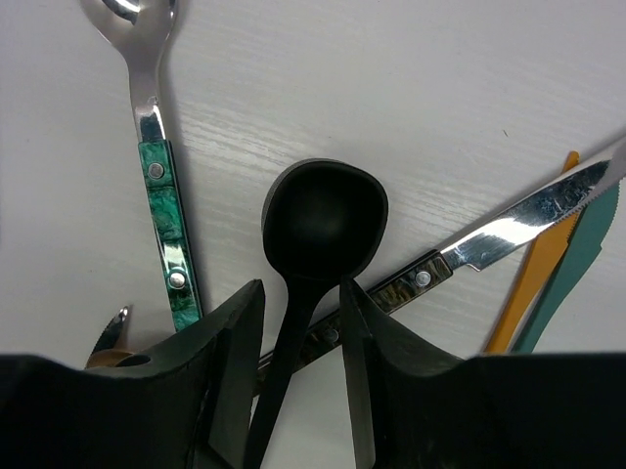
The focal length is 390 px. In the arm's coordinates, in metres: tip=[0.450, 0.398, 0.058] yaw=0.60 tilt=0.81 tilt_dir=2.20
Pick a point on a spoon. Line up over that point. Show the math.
Spoon: pixel (325, 220)
Spot straight below the gripper: (301, 287)
Offset right in the image: about 0.009 m
Offset up in the image: about 0.025 m
Image right, in the arm's axes = (cos(yaw), sin(yaw)) = (cos(0.60), sin(0.60)) = (0.825, 0.565)
Image up, in the arm's axes = (-sin(yaw), cos(yaw)) = (-0.565, 0.825)
Move = offset right * image right + offset up * image up = 0.009 * (0.825, 0.565) + 0.025 * (-0.565, 0.825) = (-0.007, 0.026) m
Target = tip + move = (0.450, 0.398) + (-0.007, 0.026) = (0.443, 0.424) m
Length of the move = sqrt((-0.007)^2 + 0.026^2) = 0.027 m
Already lined up (within 0.02 m)? 0.027 >= 0.02, so no
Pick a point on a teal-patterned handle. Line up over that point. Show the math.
Teal-patterned handle: pixel (155, 153)
Spot straight below the gripper: (301, 287)
Offset right in the image: about -0.059 m
Offset up in the image: about 0.054 m
Image right, in the arm's axes = (cos(yaw), sin(yaw)) = (cos(0.60), sin(0.60)) = (0.825, 0.565)
Image up, in the arm's axes = (-sin(yaw), cos(yaw)) = (-0.565, 0.825)
Move = offset right * image right + offset up * image up = -0.059 * (0.825, 0.565) + 0.054 * (-0.565, 0.825) = (-0.079, 0.011) m
Target = tip + move = (0.450, 0.398) + (-0.079, 0.011) = (0.371, 0.409) m
Length of the move = sqrt((-0.079)^2 + 0.011^2) = 0.080 m
Already lined up (within 0.02 m)? 0.080 >= 0.02, so no
